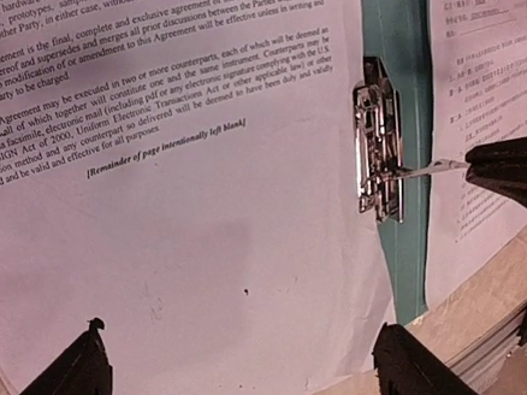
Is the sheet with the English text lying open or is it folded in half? The sheet is lying open and is not folded in half.
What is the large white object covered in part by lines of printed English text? It is a sheet of paper that appears to be a page of a written agreement.
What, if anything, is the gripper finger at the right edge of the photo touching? The dark finger at the right edge appears to be touching the end of a thin, shiny metal lever.
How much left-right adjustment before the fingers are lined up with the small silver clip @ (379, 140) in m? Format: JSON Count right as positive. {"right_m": 0.073}
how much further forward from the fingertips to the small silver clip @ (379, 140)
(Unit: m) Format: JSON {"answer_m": 0.127}
